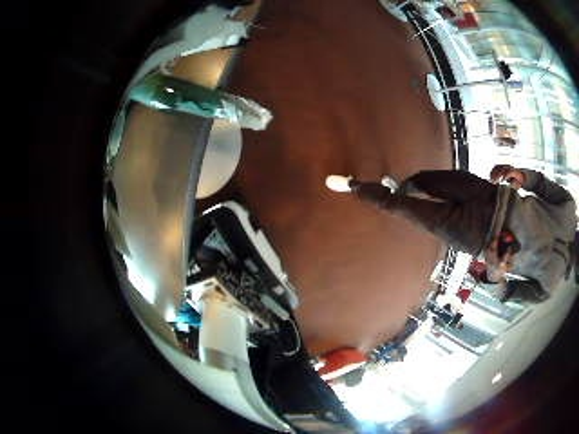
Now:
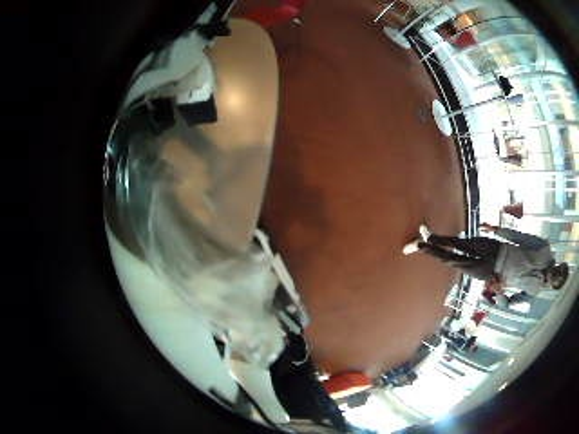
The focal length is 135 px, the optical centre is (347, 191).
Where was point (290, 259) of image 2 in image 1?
[275, 234]
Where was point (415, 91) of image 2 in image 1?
[409, 62]
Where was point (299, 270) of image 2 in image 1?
[285, 245]
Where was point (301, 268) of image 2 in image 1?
[285, 244]
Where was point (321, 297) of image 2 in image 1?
[308, 274]
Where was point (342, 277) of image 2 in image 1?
[330, 251]
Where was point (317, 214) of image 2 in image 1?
[301, 183]
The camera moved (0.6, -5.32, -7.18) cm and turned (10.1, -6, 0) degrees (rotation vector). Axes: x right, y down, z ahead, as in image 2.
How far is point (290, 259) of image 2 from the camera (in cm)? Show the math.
In image 1: (275, 234)
Lens distortion: too large to triangulate
Depth: about 66.4 cm
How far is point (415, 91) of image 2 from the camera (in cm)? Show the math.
In image 1: (409, 62)
Lens distortion: too large to triangulate
Depth: about 128.0 cm
